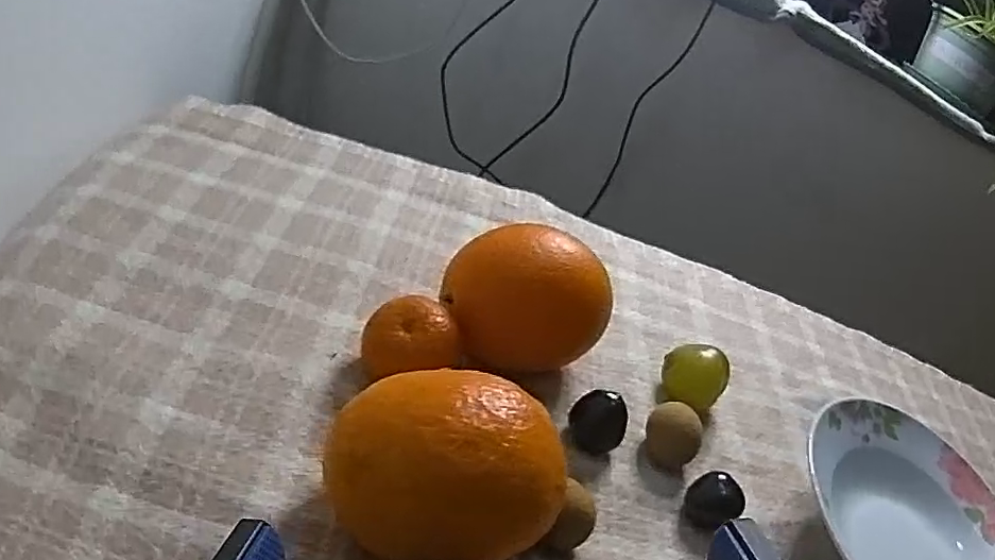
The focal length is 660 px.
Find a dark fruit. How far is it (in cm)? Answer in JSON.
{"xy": [600, 416], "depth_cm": 26.2}
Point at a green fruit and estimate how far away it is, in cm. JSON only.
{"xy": [695, 372], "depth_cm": 30.2}
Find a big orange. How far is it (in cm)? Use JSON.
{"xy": [446, 469], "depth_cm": 16.6}
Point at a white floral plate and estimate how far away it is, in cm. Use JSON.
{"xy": [930, 545], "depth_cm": 29.1}
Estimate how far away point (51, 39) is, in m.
0.232
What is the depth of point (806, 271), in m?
0.752
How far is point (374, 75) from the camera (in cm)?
62.0
